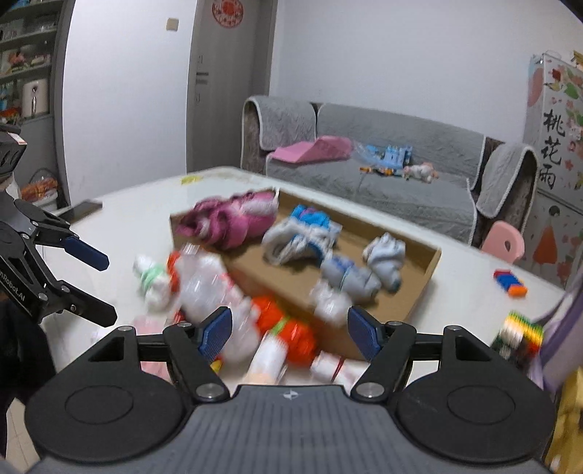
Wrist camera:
* **distance the spot at pixel (165,128) to the spot at pixel (281,292) (cm):** 170
* **closer to camera (the spot at pixel (129,229) vs the spot at pixel (370,170)):** spot at pixel (129,229)
* **camera depth of the spot at pixel (218,125) (cm):** 193
* **the spot at pixel (218,125) to the spot at pixel (187,117) straight line (cm):** 36
* **deeper of the spot at pixel (165,128) and the spot at pixel (281,292):** spot at pixel (165,128)
* **proximity winner the spot at pixel (191,421) vs the spot at pixel (187,117):** spot at pixel (191,421)
